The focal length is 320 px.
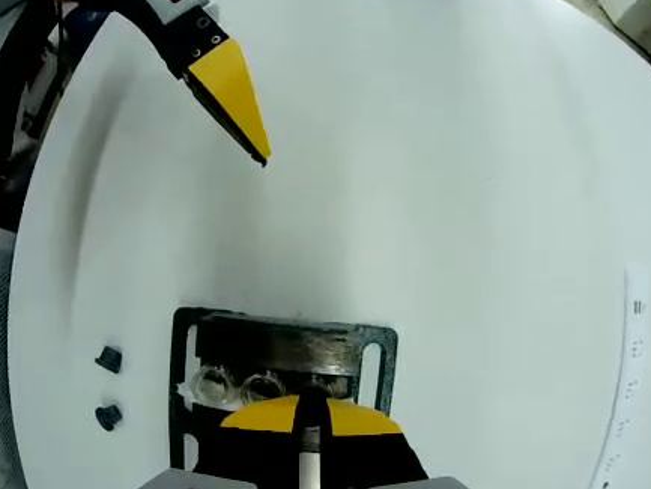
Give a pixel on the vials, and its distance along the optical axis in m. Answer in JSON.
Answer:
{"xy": [229, 385], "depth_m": 0.140}

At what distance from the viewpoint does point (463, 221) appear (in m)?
0.209

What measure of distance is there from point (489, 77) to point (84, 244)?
1.215 ft

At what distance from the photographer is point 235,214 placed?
0.200m

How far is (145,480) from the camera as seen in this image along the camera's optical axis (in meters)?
0.158

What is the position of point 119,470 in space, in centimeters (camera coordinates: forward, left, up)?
(15.7, 15.0, -17.1)

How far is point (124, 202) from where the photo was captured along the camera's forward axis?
19.7 cm

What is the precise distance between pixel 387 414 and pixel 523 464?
145 mm

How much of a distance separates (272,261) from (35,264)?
0.206 meters

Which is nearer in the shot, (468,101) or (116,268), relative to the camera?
(116,268)

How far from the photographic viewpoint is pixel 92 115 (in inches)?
8.27

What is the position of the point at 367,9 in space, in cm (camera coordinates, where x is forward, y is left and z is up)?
(24.7, -4.6, 22.6)

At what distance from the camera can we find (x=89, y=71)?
0.722ft

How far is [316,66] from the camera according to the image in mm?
228

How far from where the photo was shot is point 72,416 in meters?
0.162

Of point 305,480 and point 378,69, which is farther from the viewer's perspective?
point 378,69

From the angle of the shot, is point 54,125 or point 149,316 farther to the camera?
point 54,125

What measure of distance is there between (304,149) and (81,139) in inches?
7.69
